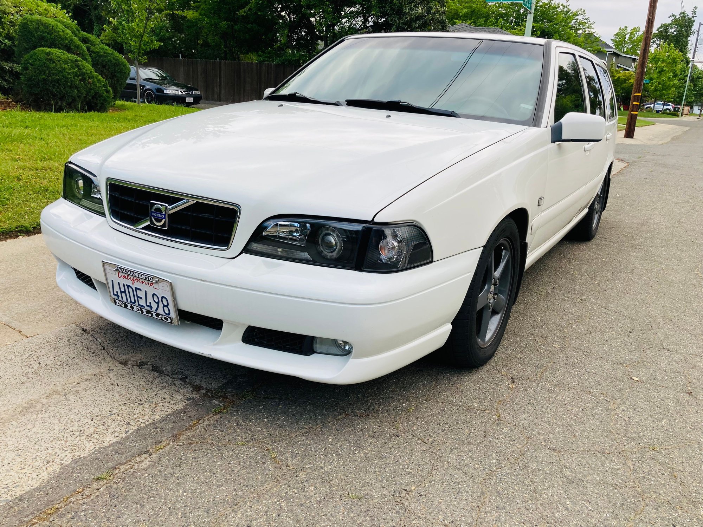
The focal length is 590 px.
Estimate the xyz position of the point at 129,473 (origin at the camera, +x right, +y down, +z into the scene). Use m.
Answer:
(-0.79, 0.74, 2.08)

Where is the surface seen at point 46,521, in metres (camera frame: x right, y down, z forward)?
(-0.96, 0.81, 1.84)

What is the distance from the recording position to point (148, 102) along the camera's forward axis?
1802 cm

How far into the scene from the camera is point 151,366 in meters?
2.80

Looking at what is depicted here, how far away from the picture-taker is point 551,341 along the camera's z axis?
3.42 m

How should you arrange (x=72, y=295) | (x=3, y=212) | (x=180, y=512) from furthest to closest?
1. (x=3, y=212)
2. (x=72, y=295)
3. (x=180, y=512)

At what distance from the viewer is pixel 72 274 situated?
287 cm

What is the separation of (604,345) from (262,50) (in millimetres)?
26027

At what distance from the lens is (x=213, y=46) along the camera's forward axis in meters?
30.5

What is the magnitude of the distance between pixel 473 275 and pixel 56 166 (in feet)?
16.6

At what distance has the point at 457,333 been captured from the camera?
8.75 feet

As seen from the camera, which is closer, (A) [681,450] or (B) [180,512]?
(B) [180,512]

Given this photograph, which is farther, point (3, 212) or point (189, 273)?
point (3, 212)

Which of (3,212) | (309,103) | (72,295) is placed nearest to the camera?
(72,295)

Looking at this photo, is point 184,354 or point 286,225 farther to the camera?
point 184,354

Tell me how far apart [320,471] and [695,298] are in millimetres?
3418

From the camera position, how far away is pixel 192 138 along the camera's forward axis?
2789 mm

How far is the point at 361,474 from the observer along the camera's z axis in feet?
7.04

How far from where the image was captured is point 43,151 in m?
6.44

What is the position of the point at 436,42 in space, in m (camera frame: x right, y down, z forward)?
(0.55, -1.43, 3.78)

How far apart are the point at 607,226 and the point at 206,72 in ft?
79.5

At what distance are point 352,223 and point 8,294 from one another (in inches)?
98.4

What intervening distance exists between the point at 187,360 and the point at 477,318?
144 centimetres
